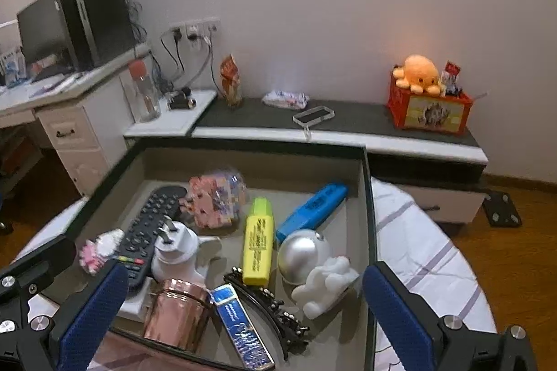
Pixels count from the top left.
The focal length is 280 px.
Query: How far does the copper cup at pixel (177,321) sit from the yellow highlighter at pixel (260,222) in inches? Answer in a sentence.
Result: Measured in 3D, the distance from the yellow highlighter at pixel (260,222) to the copper cup at pixel (177,321) is 4.8 inches.
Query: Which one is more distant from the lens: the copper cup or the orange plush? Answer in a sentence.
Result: For the copper cup versus the orange plush, the deeper object is the orange plush.
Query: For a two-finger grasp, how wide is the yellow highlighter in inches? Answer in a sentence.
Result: The yellow highlighter has a width of 1.0 inches.
